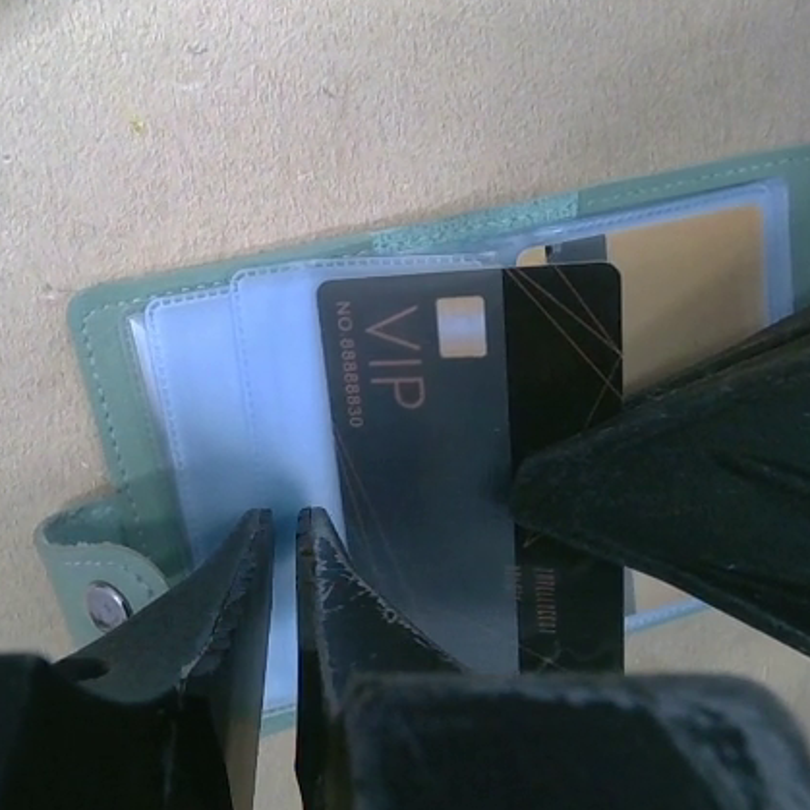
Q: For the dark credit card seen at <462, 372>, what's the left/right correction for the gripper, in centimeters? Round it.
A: Right: 3cm.
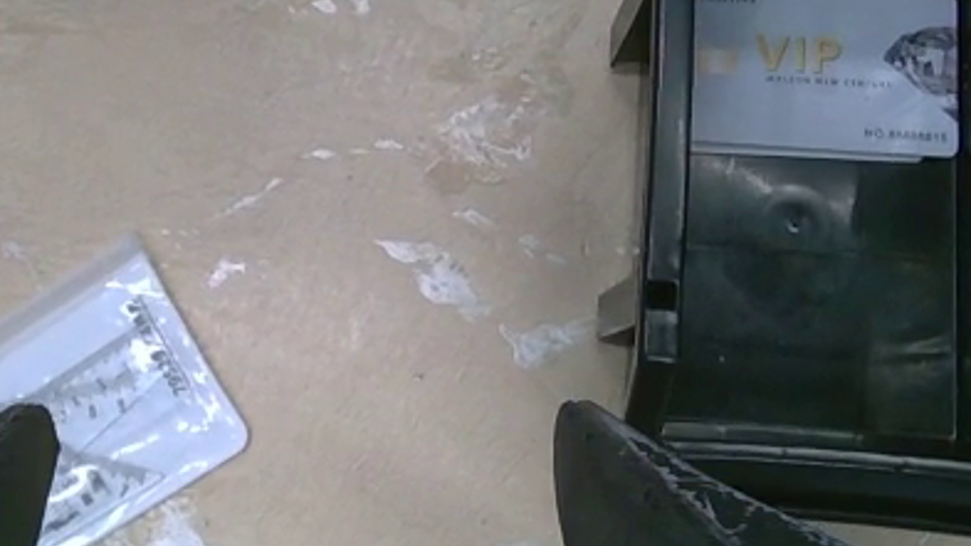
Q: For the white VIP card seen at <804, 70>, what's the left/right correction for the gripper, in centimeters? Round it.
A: Right: 15cm.
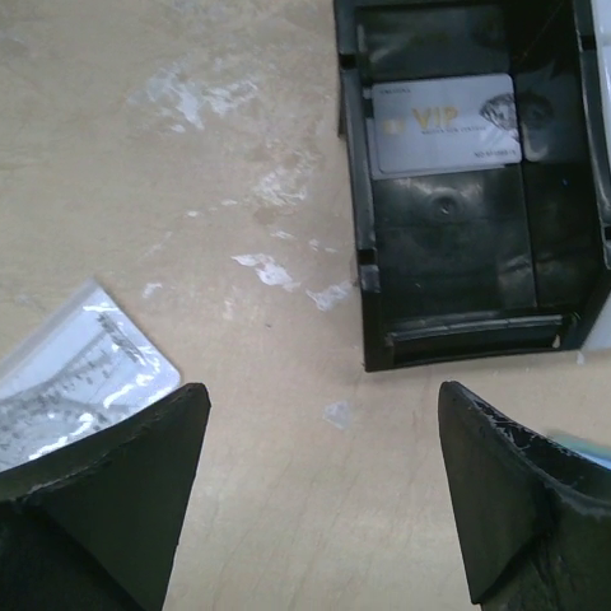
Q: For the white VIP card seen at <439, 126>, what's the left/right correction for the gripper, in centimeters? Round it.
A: Right: 6cm.
